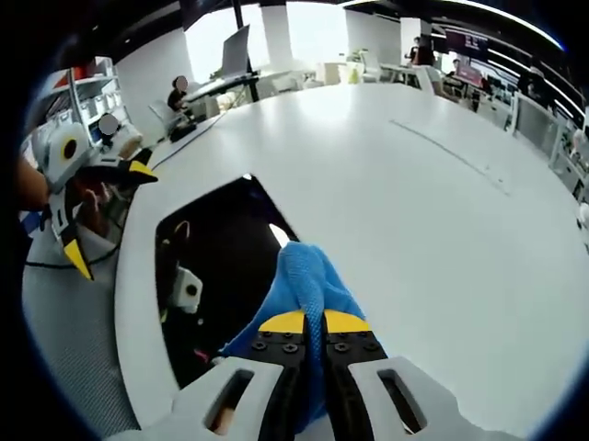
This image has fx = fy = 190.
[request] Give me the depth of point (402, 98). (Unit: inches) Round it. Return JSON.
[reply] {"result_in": 20}
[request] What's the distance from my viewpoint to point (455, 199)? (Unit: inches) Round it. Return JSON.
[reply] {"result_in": 8}
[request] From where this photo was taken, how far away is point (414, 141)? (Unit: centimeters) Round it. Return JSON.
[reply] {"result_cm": 29}
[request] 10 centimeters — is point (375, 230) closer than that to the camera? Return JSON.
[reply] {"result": false}
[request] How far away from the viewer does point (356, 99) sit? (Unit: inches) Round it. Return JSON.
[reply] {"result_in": 19}
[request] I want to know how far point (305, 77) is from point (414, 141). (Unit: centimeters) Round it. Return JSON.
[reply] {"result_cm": 499}
